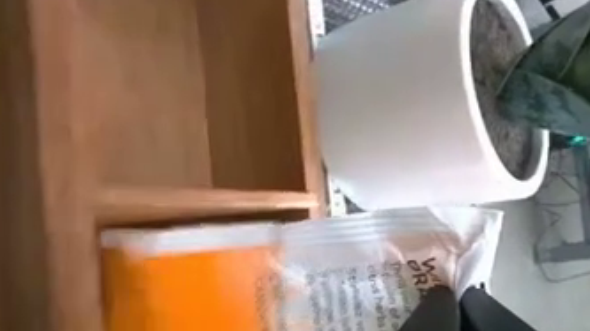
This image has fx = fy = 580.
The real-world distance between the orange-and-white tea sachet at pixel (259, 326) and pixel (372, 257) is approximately 0.025 meters.
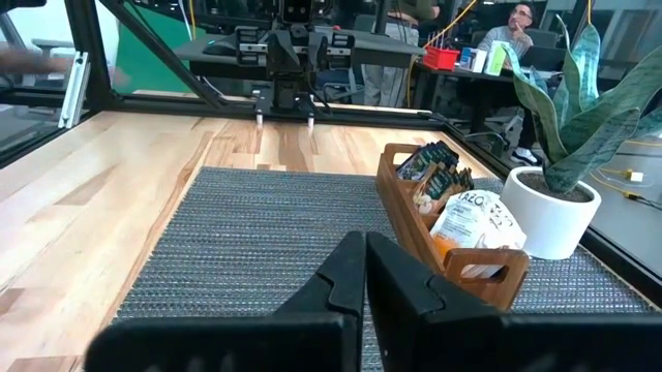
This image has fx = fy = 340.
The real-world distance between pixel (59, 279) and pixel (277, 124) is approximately 0.441 meters.
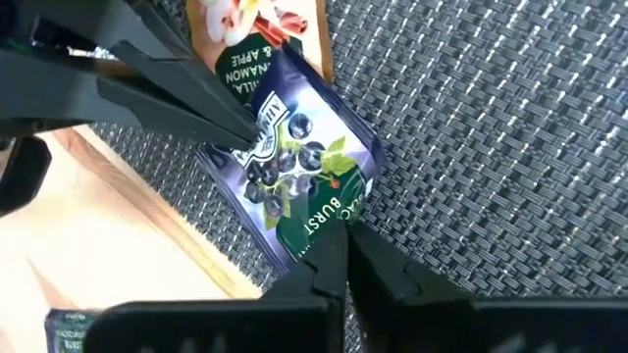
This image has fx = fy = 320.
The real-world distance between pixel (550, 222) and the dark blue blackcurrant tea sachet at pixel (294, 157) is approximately 0.079 meters.
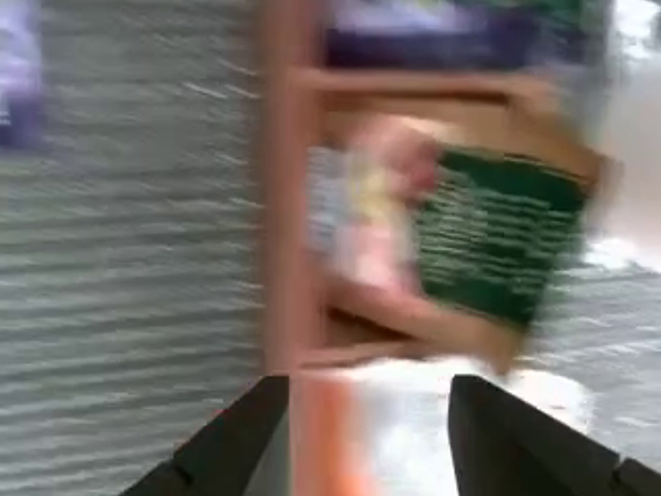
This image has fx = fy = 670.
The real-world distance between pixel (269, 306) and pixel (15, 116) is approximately 0.099 meters.
